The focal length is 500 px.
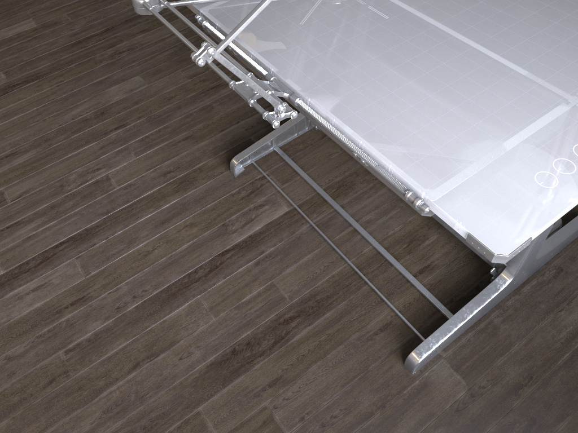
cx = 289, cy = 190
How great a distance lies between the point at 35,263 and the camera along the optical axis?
1.89m

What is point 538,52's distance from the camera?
122cm

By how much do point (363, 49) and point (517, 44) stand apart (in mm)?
382

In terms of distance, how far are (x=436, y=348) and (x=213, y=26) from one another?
1139 mm

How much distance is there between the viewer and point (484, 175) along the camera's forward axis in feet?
3.20

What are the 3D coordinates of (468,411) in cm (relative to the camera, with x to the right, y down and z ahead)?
(51, 63, 143)

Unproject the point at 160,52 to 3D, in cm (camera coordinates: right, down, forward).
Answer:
(-70, -75, 271)

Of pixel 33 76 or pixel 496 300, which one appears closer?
pixel 496 300

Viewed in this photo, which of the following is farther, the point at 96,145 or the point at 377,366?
the point at 96,145

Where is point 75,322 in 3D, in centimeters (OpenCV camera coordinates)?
(-73, 46, 172)

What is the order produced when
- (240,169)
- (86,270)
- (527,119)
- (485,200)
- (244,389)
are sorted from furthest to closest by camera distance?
(240,169) > (86,270) > (244,389) > (527,119) > (485,200)

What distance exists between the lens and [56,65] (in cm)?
271

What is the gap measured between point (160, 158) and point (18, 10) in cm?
177

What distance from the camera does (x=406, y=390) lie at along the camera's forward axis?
148 centimetres

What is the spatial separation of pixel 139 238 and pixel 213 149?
1.70 feet

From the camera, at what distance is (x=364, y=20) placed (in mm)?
1359

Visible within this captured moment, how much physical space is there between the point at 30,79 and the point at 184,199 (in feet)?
4.22

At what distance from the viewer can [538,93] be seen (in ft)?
3.68

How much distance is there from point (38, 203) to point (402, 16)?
1.62 meters

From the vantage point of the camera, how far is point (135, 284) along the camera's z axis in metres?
1.79

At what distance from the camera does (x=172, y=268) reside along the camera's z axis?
71.8 inches

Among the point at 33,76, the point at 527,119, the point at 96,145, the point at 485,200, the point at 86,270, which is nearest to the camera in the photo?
the point at 485,200

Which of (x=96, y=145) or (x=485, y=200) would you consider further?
(x=96, y=145)
